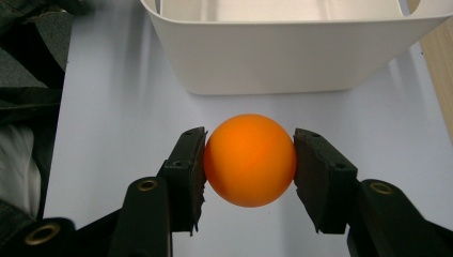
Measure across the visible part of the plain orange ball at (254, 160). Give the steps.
Physical size ≈ 3.2 cm
Endpoints: (204, 160), (295, 160)
Size in pixels = 295 − 204 = 91 px
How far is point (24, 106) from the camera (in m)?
0.371
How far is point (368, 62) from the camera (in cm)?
23.1
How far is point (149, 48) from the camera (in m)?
0.325
